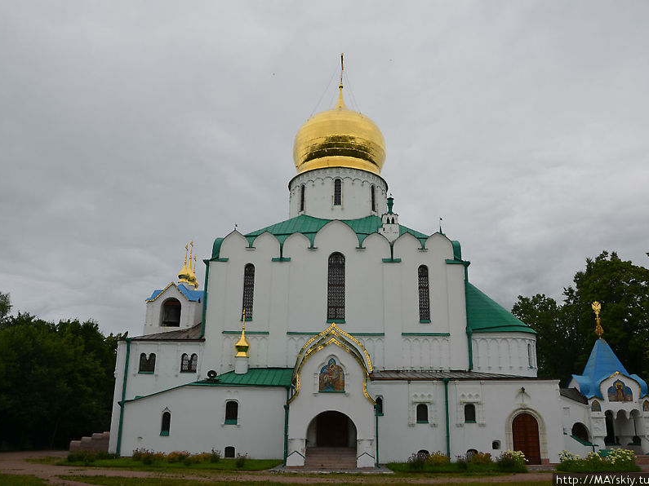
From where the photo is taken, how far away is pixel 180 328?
25.5 m

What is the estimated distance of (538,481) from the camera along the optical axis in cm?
1404

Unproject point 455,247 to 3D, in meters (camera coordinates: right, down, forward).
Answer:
(6.09, 0.21, 23.96)

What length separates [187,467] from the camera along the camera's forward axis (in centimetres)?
1713

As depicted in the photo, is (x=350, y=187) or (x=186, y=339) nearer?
(x=186, y=339)

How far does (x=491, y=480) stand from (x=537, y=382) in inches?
251

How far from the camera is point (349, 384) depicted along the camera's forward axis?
18397mm

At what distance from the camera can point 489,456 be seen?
18245 mm

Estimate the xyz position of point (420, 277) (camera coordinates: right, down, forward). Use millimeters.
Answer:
(4410, 1586, 23700)

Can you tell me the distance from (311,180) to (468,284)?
10603mm

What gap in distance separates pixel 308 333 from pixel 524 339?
9489mm

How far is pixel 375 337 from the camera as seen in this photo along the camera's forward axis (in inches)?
893

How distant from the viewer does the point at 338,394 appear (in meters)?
18.3

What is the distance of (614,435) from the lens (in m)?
24.4

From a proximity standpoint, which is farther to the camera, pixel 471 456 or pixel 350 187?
pixel 350 187

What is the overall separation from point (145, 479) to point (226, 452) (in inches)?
256

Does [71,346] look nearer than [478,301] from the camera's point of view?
No

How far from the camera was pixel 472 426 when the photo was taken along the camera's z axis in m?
19.8

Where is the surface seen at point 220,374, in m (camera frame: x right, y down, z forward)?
(-4.51, 5.69, 22.48)

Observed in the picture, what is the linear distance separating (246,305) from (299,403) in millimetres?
6446

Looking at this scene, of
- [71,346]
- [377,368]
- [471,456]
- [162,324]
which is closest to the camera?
[471,456]

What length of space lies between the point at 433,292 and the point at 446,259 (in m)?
1.64

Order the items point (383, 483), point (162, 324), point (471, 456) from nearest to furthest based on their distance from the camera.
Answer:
point (383, 483) → point (471, 456) → point (162, 324)
